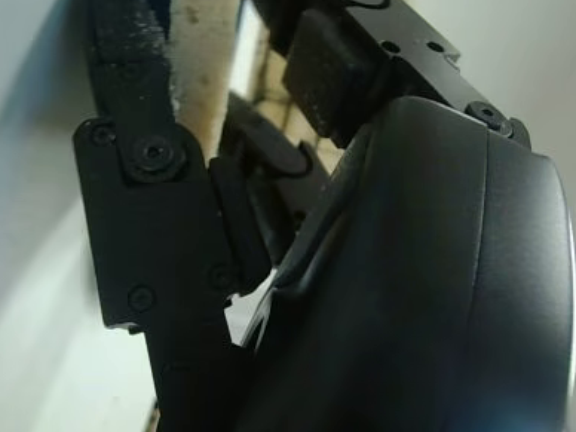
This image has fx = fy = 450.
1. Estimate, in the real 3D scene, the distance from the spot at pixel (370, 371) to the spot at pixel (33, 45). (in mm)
around 80 millimetres
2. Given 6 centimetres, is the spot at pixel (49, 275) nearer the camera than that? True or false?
false
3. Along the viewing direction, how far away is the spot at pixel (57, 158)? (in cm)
around 10.2 centimetres
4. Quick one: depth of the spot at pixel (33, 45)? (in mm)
around 79 millimetres
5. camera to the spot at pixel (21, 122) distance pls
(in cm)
around 8.2 centimetres
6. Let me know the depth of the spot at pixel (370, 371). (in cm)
around 5.2 centimetres
